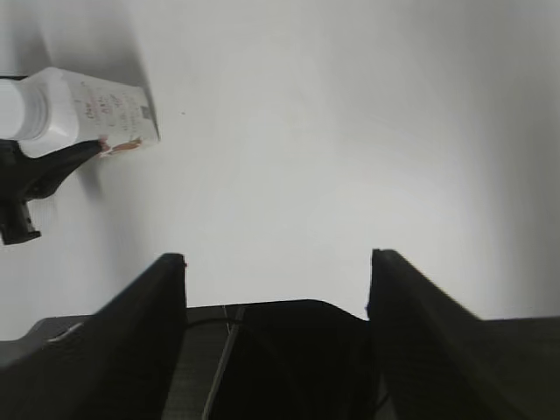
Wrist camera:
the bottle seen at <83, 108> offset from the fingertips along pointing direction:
209 mm
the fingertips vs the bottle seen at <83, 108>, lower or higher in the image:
lower
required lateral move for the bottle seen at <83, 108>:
left
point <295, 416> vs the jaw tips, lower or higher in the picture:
lower
